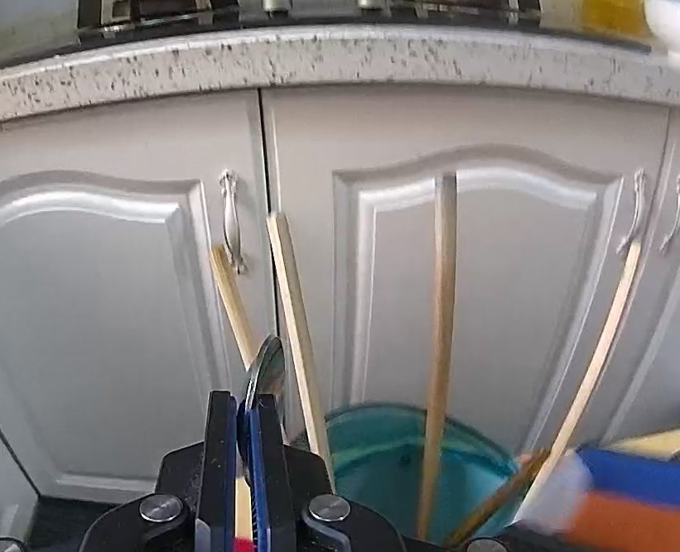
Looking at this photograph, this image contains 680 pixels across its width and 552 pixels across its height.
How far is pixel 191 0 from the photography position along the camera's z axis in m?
0.63

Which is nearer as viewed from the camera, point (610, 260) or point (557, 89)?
point (557, 89)

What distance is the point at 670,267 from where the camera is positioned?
22.44 inches

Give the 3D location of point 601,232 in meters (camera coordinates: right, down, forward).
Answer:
(0.303, -0.050, 0.531)

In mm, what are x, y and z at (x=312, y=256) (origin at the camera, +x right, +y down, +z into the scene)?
(-27, -20, 515)

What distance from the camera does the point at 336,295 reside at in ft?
1.78

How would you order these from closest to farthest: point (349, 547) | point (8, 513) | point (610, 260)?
point (349, 547), point (610, 260), point (8, 513)

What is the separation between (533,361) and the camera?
0.63 meters

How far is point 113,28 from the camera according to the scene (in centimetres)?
55.5

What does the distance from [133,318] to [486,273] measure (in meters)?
0.40

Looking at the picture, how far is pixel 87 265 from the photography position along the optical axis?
1.618 feet

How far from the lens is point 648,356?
0.65m

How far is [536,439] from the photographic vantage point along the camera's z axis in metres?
0.73

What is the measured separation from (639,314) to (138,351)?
649 millimetres

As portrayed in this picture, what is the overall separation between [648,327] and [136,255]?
0.66 meters

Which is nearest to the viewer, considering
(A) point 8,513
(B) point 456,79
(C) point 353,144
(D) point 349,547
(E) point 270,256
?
(D) point 349,547

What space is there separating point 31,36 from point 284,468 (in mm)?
1069

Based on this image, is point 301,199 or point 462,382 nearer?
point 301,199

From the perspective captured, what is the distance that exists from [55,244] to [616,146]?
0.60m

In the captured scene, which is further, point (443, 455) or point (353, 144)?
point (353, 144)

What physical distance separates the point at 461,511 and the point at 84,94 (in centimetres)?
41.2

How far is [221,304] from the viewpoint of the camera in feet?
1.76

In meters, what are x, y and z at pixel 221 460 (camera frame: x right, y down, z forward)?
(-0.023, 0.037, 0.095)
